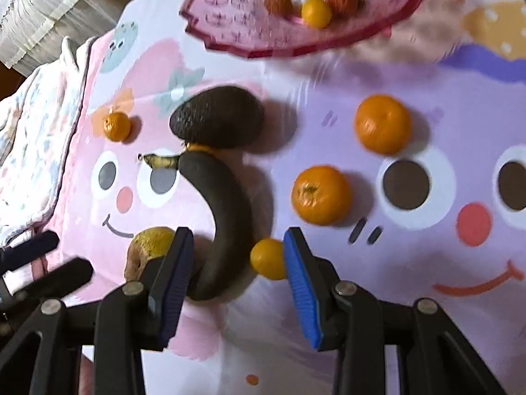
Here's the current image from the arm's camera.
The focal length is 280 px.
### Reply with right or left: which side of the tangerine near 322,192 is the translucent pink patterned plastic tray near 222,8 on in the image?
Left

### If the tangerine is the reference, is the translucent pink patterned plastic tray near 222,8 farther from the camera or closer?
Farther

### In this photo, which way must the tangerine travel vertically to reach the translucent pink patterned plastic tray near 222,8: up or down?
Up

### Is the tangerine over 0.085 meters across? Answer yes or no.
No

